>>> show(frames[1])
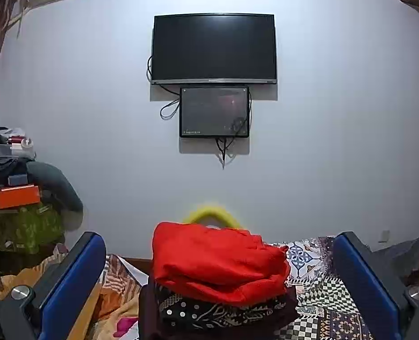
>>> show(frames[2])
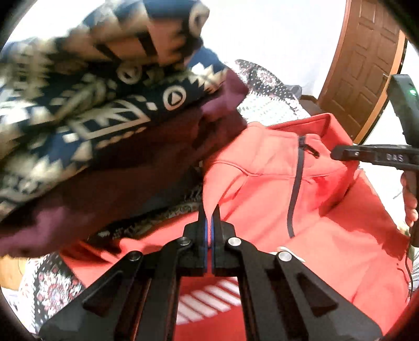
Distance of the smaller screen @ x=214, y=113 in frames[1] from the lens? 1.51m
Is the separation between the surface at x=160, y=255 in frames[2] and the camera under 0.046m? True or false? False
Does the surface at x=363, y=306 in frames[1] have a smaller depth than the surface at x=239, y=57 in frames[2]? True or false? True
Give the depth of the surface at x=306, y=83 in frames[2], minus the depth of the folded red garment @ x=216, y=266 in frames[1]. 1.10m
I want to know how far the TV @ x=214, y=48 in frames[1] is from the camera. 1.46m
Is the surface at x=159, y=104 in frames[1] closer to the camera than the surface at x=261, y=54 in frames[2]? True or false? False
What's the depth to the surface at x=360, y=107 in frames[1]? 1.55m
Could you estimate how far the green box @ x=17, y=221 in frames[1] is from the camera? 1.22m
